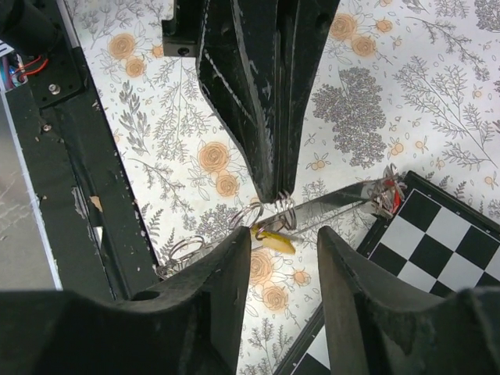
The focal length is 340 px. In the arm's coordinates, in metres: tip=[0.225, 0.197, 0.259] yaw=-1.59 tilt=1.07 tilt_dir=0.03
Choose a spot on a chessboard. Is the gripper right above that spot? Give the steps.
Chessboard: at (448, 251)
Going straight down, the gripper lands at: (308, 247)
Error right in the image ≈ 0.152 m
Error up in the image ≈ -0.006 m
Image right, in the arm's axes = (cos(yaw), sin(yaw)) = (cos(-1.59), sin(-1.59)) = (-0.019, -1.000)
Image up, in the arm's axes = (-sin(yaw), cos(yaw)) = (1.000, -0.019)
Move = error right * image right + error up * image up = 0.152 * (-0.019, -1.000) + (-0.006) * (1.000, -0.019) = (-0.009, -0.152) m
Target = tip + move = (0.225, 0.197) + (-0.009, -0.152) = (0.216, 0.045) m
Length of the move = sqrt((-0.009)^2 + (-0.152)^2) = 0.152 m
Lined up (within 0.02 m)? 0.152 >= 0.02, so no
